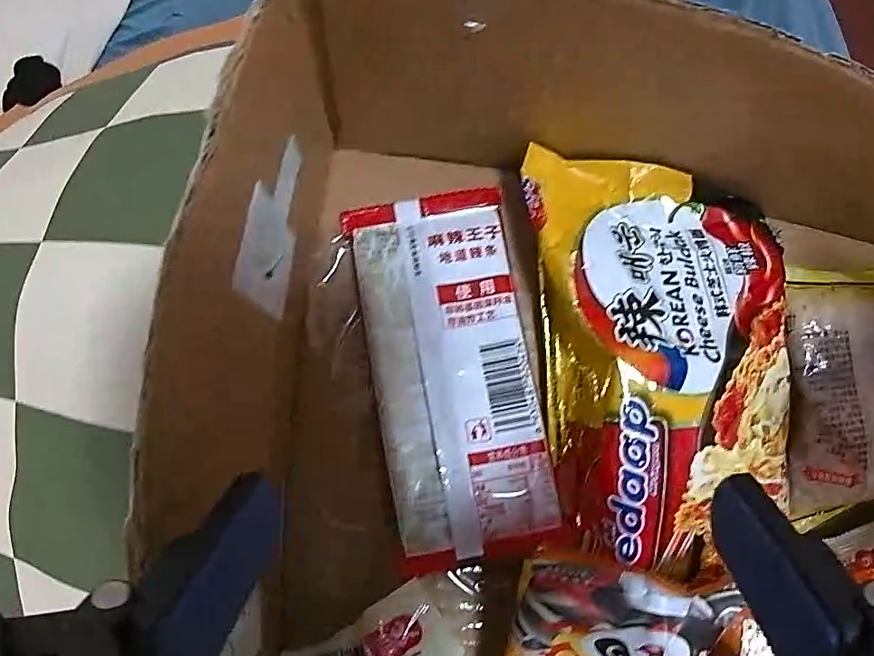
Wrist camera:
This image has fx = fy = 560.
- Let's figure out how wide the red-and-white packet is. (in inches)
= 2.2
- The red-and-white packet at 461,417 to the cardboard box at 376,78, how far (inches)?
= 4.6
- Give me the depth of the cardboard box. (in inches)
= 6.6
